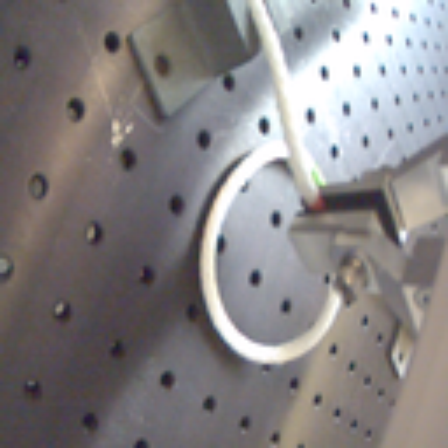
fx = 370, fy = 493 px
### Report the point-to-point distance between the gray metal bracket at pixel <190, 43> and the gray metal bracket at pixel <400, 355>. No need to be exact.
23 cm

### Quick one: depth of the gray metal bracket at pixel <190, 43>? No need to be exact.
14 cm

